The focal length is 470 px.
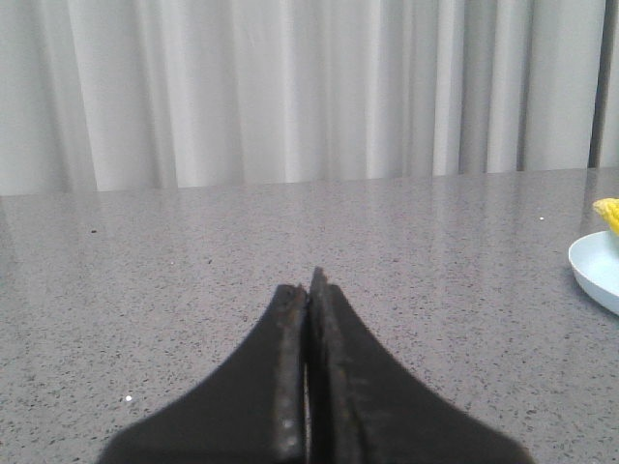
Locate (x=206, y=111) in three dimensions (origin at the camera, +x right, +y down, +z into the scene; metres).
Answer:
(-0.158, -0.151, 0.723)

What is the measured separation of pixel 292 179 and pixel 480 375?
1.690ft

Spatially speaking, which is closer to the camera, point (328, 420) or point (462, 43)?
point (328, 420)

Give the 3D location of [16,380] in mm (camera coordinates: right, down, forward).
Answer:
(-177, 103, 289)

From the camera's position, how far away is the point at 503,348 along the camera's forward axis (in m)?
0.297

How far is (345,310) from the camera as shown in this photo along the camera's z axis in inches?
4.05

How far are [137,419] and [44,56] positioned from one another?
65.6 centimetres

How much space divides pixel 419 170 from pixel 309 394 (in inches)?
27.47

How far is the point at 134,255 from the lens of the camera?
0.477m

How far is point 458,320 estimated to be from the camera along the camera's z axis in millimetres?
331

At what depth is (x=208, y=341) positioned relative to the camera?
31.9cm

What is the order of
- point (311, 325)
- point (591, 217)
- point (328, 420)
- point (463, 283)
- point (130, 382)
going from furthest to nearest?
point (591, 217) → point (463, 283) → point (130, 382) → point (311, 325) → point (328, 420)

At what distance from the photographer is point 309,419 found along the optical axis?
9.9cm

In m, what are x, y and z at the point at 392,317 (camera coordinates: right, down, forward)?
(0.058, 0.076, 0.338)

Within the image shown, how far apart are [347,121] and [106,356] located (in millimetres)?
529

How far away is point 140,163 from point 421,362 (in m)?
0.601

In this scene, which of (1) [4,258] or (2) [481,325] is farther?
(1) [4,258]

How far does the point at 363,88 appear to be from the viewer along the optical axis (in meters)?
0.723

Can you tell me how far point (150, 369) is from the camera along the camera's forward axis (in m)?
0.292

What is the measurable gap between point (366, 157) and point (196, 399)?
2.301ft

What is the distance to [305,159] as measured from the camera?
75.0 centimetres

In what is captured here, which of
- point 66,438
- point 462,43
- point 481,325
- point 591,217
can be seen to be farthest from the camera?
point 462,43

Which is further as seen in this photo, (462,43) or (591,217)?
(462,43)
